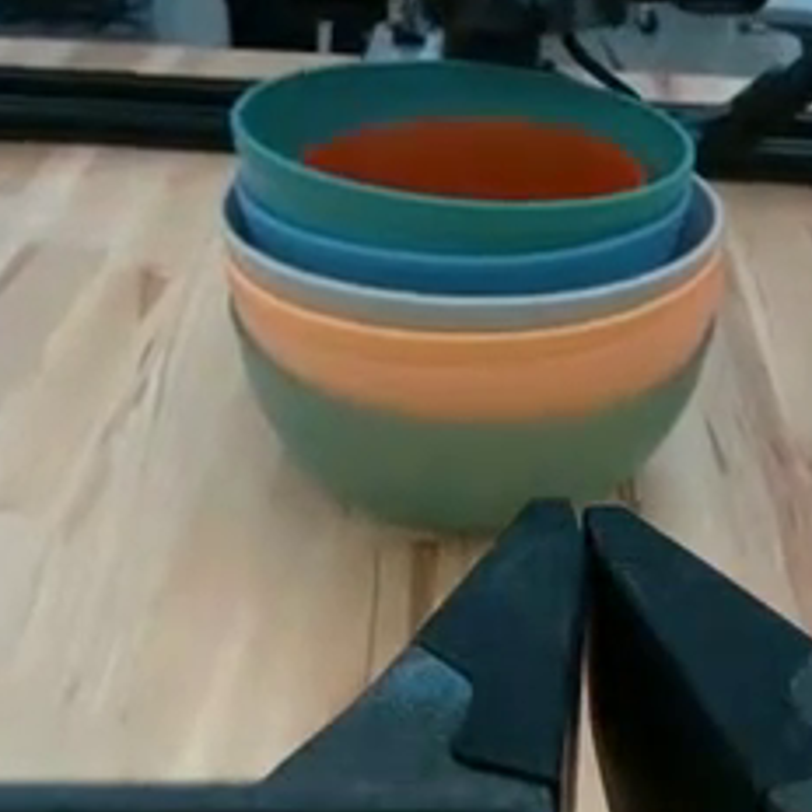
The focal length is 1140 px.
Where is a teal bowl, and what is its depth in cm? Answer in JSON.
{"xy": [306, 106], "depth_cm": 41.0}
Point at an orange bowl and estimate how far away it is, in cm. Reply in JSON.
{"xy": [523, 376], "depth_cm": 32.9}
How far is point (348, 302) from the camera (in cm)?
32.2
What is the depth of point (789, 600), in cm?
37.6
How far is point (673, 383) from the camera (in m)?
0.37
